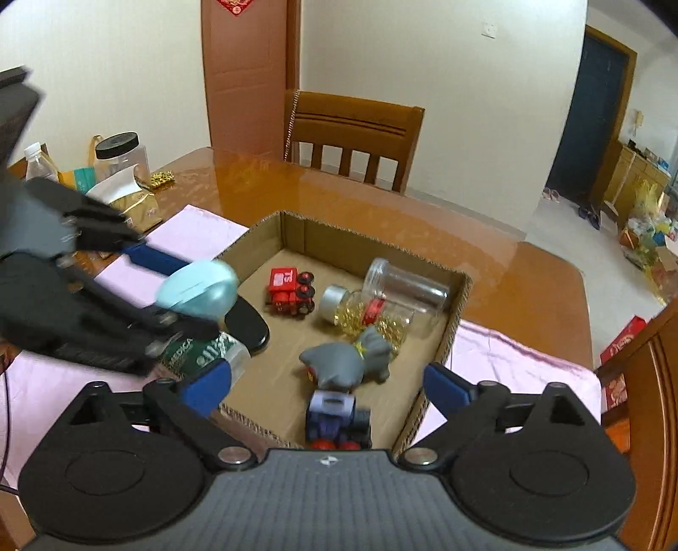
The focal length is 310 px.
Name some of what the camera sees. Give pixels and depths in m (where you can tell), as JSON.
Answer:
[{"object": "black-lidded jar", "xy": [122, 157], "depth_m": 0.451}, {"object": "gold packet", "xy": [135, 207], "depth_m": 0.442}, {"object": "case", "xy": [198, 288], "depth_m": 0.190}, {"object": "bottle", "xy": [38, 165]}, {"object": "green-and-white packet", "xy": [203, 349]}]

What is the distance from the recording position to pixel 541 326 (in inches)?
14.38

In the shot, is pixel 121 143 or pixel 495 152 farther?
pixel 495 152

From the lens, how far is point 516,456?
5.0 cm

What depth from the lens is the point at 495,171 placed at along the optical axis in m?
1.694

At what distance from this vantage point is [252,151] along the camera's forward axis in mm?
1919

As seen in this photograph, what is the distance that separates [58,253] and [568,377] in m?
0.486

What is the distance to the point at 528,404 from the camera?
7.6 centimetres

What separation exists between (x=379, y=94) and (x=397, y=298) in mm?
1931

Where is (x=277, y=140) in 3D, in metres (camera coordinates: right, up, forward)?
(-0.369, 1.108, 2.118)

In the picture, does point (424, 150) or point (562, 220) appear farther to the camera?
point (562, 220)

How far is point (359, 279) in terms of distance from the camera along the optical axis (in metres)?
0.396

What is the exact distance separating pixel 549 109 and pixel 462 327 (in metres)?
1.788

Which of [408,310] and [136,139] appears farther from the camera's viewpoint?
[136,139]

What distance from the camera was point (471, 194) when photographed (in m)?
1.887

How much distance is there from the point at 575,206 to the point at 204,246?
11.546 feet

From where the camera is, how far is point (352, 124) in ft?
2.509

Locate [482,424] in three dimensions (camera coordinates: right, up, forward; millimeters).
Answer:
(38, -33, 67)
